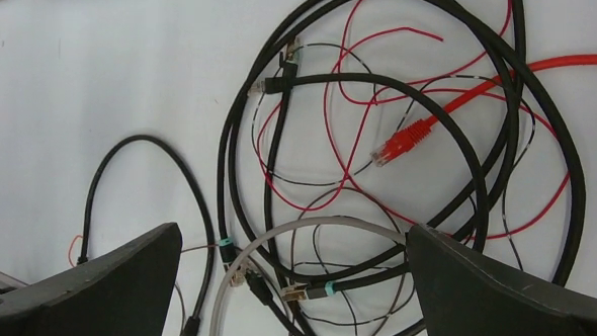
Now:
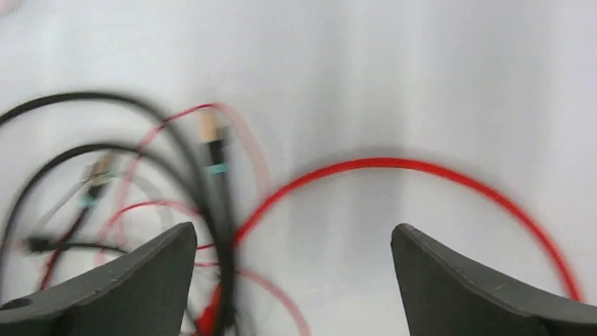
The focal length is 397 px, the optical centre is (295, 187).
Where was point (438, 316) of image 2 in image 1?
on the gripper
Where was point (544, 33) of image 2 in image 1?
out of view
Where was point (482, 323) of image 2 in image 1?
on the gripper
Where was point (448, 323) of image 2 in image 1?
on the gripper
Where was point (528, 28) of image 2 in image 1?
out of view
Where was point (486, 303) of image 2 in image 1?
on the gripper
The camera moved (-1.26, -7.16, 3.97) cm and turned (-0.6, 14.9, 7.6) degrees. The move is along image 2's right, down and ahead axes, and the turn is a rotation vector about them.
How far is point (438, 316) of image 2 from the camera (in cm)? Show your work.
Match in image 1: it moves with the camera, so can't triangulate
Depth by eye: about 10.0 cm
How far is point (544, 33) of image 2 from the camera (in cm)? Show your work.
Match in image 1: out of view, so can't triangulate
Depth by eye: about 21.6 cm
